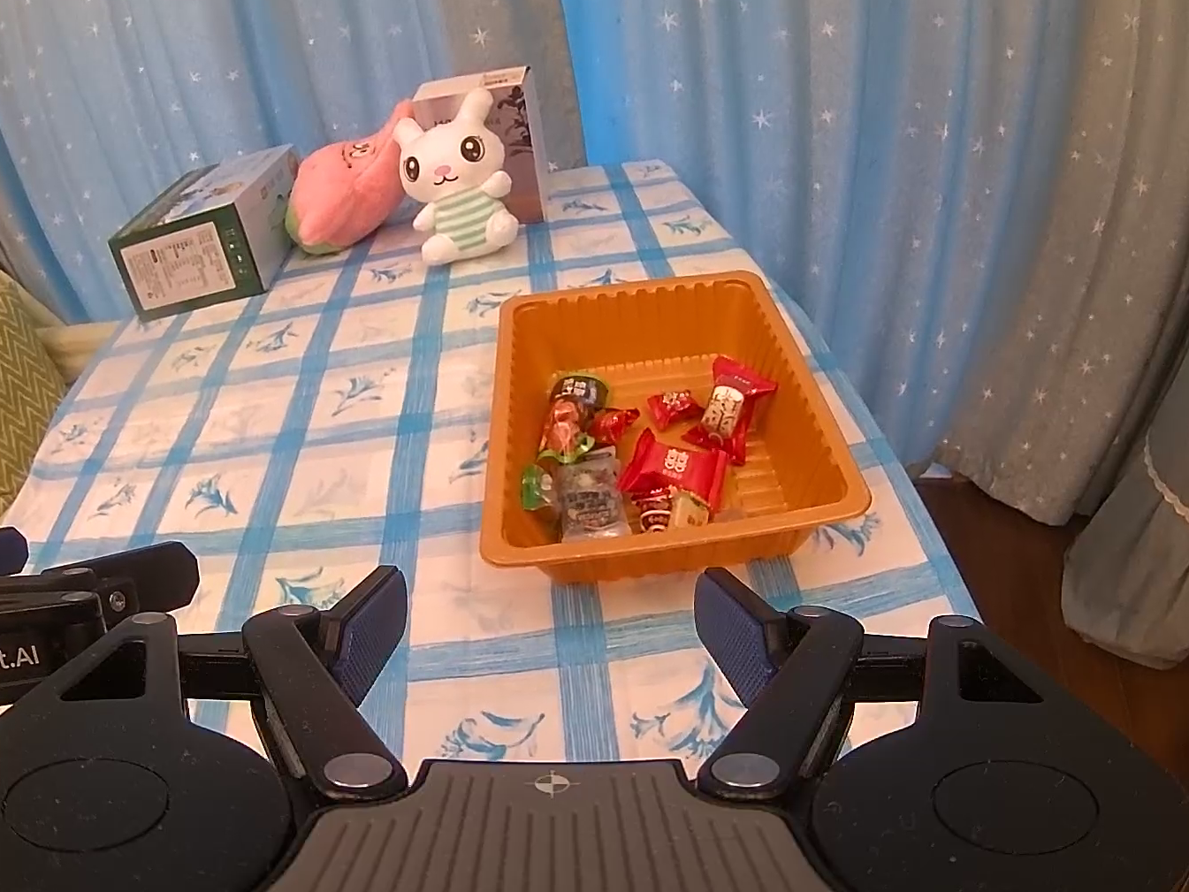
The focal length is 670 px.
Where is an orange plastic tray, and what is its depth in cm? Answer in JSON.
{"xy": [648, 339], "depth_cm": 55.5}
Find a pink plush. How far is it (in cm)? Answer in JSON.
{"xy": [348, 191], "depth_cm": 77.4}
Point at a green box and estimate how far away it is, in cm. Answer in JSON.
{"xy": [210, 242], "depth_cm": 72.7}
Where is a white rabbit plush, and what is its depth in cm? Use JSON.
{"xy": [452, 166], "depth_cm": 68.8}
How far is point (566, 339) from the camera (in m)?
0.557
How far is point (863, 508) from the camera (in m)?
0.330
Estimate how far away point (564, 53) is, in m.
0.860
